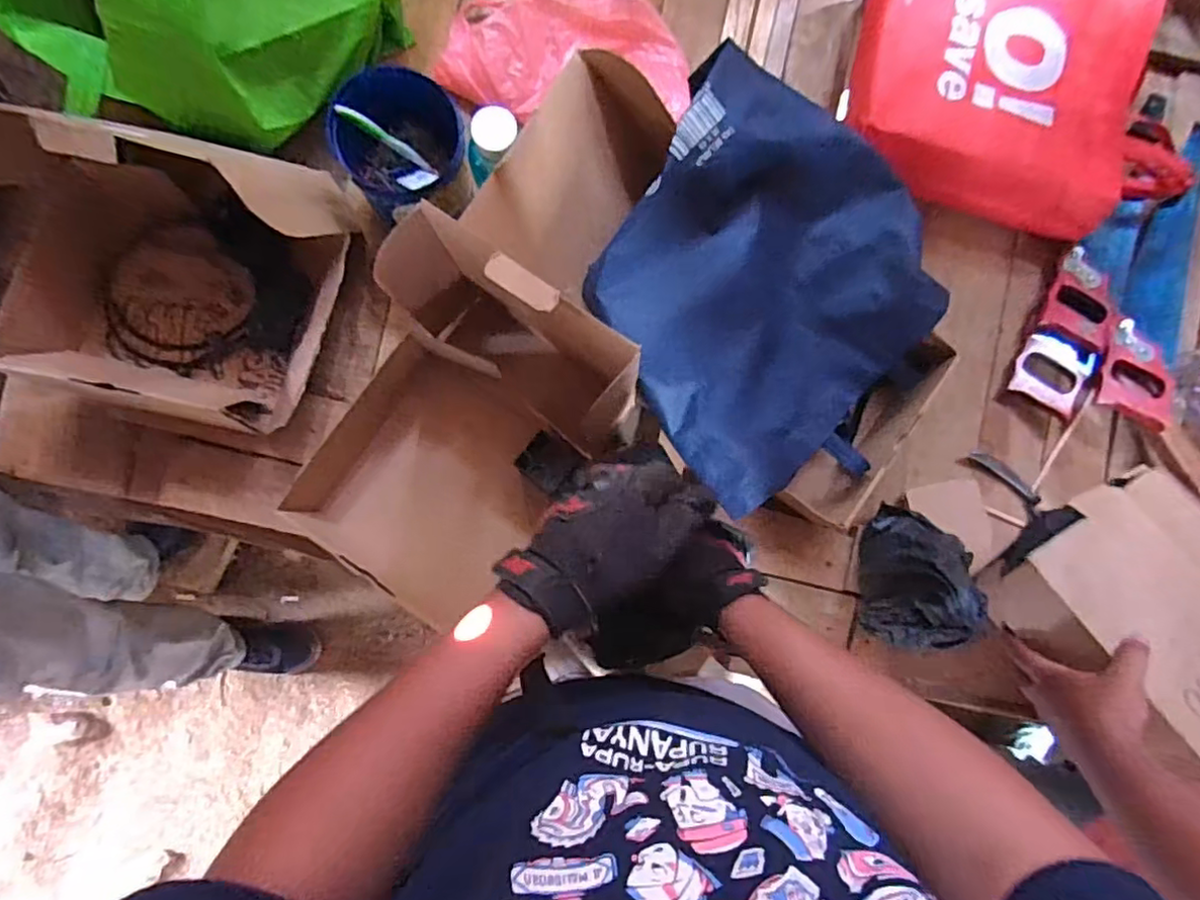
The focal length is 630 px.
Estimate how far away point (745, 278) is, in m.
0.624
